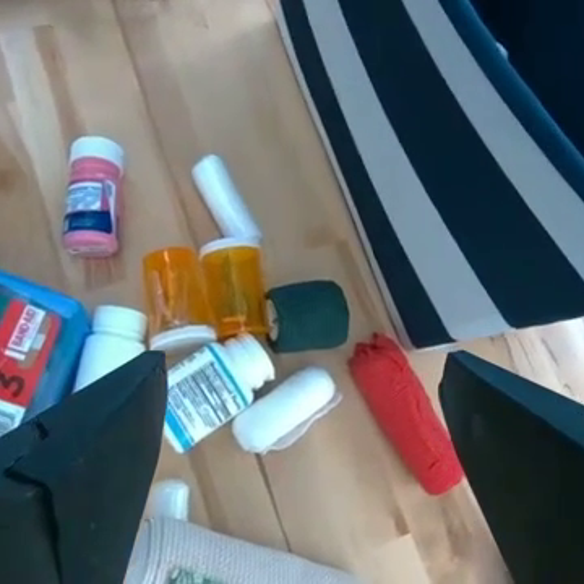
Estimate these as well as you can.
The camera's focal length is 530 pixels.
**If this picture were rotated 90 degrees clockwise, which of the pink-capped bottle near (93,201) or the red roll near (407,412) would be further left?**
the red roll

**Sweeping across the image from its right edge, which of the white tube near (223,195) or the pink-capped bottle near (93,201) would the gripper draw level with first?**
the white tube

**Suppose the camera faces due south. Is the red roll near (407,412) on the west or east side of the pink-capped bottle near (93,201)?**
west

**Looking at the front of a transparency of this image, is the red roll near (407,412) on the left or right of the white tube near (223,195)?**
right

**Viewing this photo on a small screen that starts at the top and scrolls down, which of the pink-capped bottle near (93,201) or the red roll near (407,412) comes into view first?**
the pink-capped bottle

